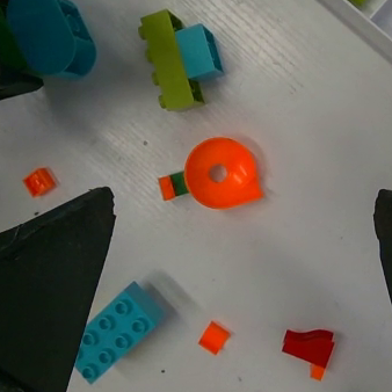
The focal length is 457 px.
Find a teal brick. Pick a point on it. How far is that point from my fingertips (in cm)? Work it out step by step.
Where the fingertips would meet: pixel (242, 199), depth ≈ 14.9 cm
Teal brick: pixel (116, 331), depth ≈ 29.8 cm
Forward = object depth − fingertip depth = 29.8 − 14.9 = 14.9 cm
Right of the fingertips ≈ -8.8 cm
Down from the fingertips ≈ 10.6 cm
Straight-line distance = √(forward² + right² + down²) = √(14.9² + (-8.8)² + 10.6²) = 20.3 cm
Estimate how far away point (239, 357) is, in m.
0.329
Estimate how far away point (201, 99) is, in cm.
31.7
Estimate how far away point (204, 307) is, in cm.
33.0
